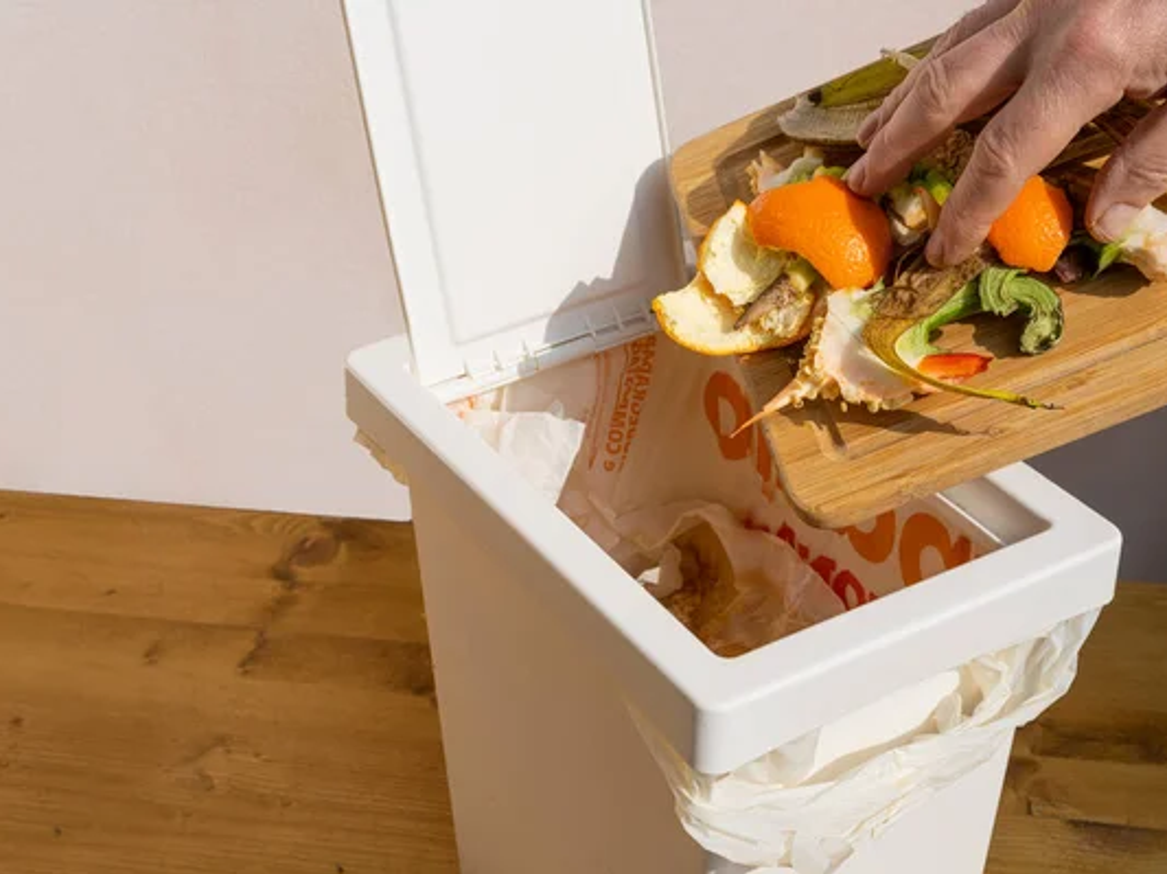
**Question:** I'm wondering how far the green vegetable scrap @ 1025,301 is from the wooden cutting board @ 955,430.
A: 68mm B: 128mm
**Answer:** A

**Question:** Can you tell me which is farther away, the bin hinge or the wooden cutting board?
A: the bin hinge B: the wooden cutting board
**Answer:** A

